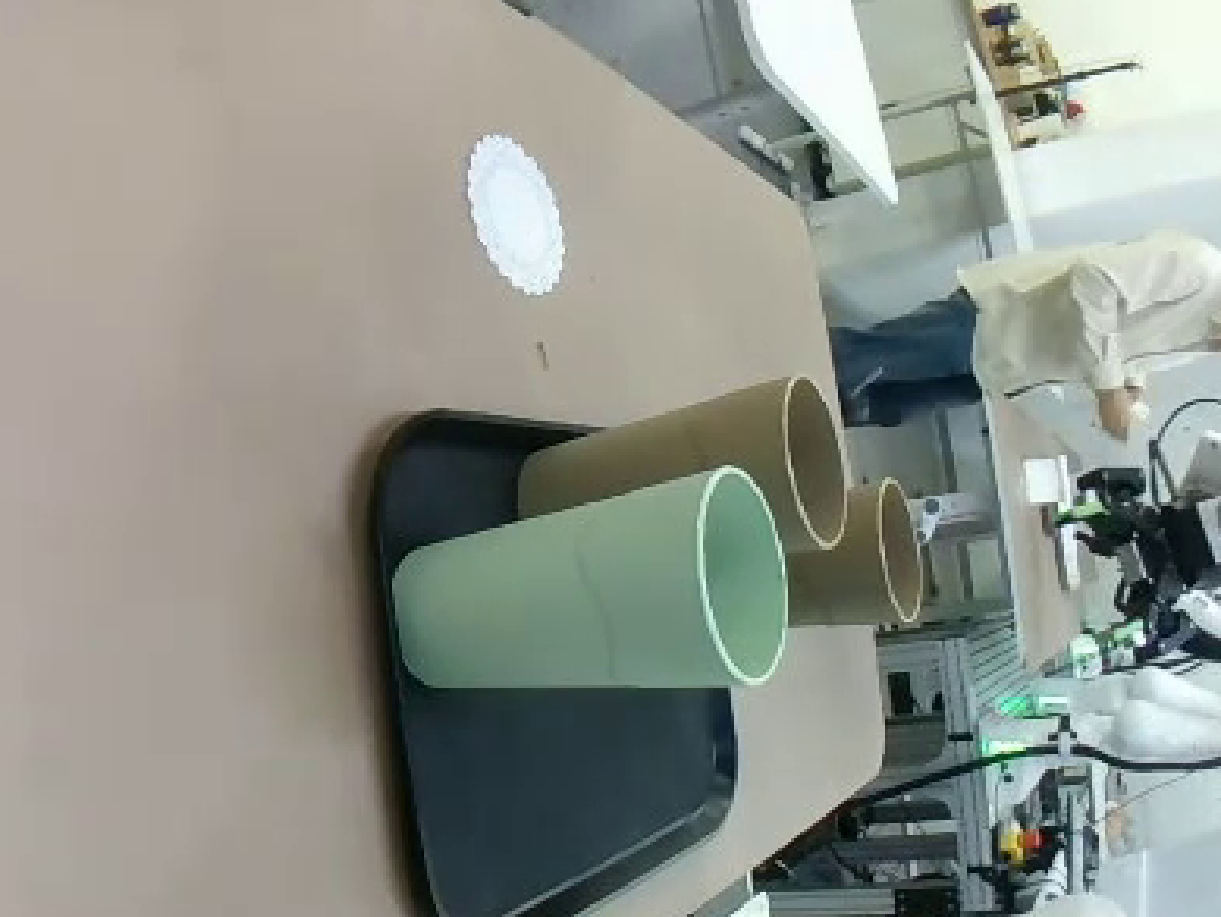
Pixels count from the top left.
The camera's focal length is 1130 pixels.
What width must the gripper clear to close on the mint cup?
Answer: approximately 2.9 in
Estimate the actual length of the mint cup.
Answer: approximately 6.8 in
Find the real distance, not the image one, between the mint cup at [594, 620] and the tray at [560, 836].
Answer: approximately 7.9 in
